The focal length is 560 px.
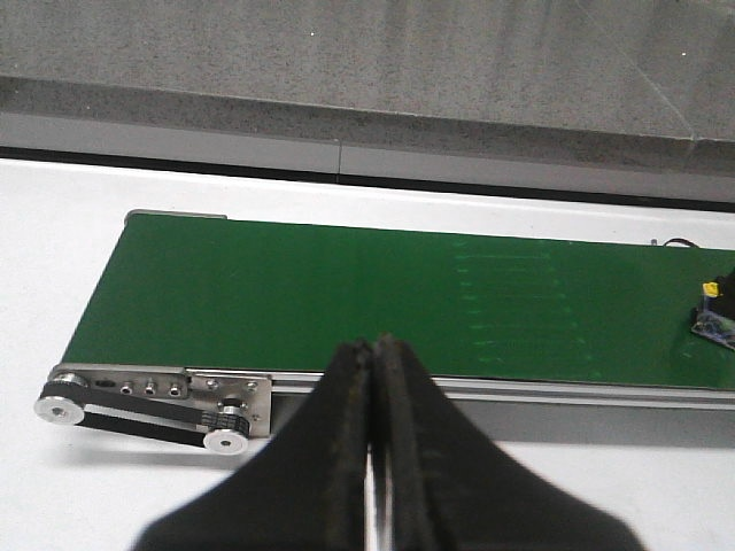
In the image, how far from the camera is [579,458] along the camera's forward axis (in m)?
0.410

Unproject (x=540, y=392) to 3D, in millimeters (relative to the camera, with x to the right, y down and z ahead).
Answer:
(113, 94, 373)

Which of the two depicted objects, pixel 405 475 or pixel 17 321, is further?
pixel 17 321

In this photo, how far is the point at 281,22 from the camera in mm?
744

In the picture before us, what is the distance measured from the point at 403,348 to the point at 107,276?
0.351 meters

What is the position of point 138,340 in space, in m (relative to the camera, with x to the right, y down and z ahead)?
(-0.148, 0.058, 0.364)

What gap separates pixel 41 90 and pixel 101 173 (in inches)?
3.80

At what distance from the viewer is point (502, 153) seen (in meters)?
0.614

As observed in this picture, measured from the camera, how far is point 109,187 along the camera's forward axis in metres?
0.589

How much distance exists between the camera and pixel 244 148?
0.614 metres

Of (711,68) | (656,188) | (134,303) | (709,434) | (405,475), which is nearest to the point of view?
(405,475)

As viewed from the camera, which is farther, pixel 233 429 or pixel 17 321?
pixel 17 321

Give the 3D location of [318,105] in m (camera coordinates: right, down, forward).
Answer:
(-0.051, -0.148, 0.576)

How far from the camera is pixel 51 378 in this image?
1.105 feet

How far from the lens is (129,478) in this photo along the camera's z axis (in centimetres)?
36.6

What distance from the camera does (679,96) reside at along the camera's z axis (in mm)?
681

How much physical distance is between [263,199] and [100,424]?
307mm

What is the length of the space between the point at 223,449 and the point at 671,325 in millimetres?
328

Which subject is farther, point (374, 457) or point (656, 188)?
point (656, 188)

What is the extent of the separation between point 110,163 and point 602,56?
0.637 metres

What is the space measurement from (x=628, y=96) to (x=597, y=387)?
0.428 metres

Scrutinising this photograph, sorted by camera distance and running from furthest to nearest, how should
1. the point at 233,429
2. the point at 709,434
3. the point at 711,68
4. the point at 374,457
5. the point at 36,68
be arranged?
the point at 711,68 → the point at 36,68 → the point at 709,434 → the point at 233,429 → the point at 374,457

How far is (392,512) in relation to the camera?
7.5 cm
